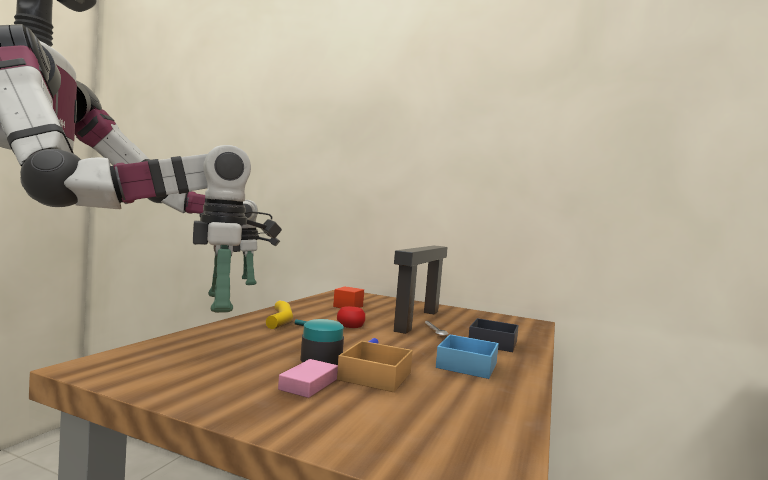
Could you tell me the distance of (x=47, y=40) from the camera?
0.94 meters

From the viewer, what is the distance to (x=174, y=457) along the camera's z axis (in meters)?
1.75

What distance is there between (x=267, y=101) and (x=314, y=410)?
129.1cm

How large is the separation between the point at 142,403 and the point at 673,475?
1275 millimetres

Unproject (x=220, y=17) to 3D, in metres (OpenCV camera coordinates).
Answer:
(-0.611, -0.831, 1.647)

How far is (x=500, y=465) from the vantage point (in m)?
0.46

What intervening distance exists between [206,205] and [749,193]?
122.6cm

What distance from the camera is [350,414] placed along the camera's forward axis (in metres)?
0.55

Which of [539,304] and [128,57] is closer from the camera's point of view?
[539,304]

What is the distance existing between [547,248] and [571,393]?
40.8cm

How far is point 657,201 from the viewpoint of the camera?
3.741 ft

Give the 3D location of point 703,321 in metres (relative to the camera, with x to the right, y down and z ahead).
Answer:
(0.804, 0.205, 1.109)

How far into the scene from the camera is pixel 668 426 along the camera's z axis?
3.748 feet

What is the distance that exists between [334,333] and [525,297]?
29.10 inches

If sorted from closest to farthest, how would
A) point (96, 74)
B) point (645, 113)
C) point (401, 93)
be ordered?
point (645, 113) < point (401, 93) < point (96, 74)

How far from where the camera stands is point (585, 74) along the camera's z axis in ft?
3.92

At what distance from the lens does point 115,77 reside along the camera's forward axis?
6.093 feet

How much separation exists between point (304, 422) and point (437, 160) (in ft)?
3.24

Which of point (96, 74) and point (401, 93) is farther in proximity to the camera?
point (96, 74)

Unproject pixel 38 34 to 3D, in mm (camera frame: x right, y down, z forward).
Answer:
(-725, -431, 924)

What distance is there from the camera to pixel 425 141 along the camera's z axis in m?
1.37

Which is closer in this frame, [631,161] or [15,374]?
[631,161]

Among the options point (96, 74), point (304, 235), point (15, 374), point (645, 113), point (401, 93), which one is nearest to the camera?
point (645, 113)
